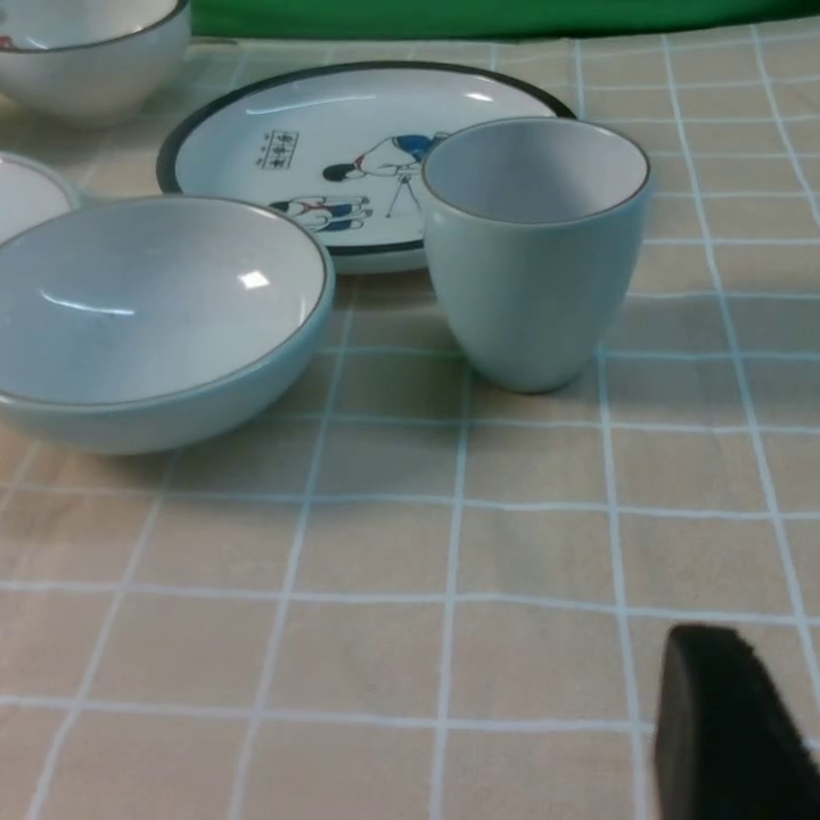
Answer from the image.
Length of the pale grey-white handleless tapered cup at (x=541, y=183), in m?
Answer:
0.095 m.
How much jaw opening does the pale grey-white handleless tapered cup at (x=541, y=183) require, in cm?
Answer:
6.8 cm.
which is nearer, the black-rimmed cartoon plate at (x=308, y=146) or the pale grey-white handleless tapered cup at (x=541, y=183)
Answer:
The pale grey-white handleless tapered cup.
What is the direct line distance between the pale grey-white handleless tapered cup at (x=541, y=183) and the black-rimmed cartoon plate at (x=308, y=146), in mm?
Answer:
181 mm.
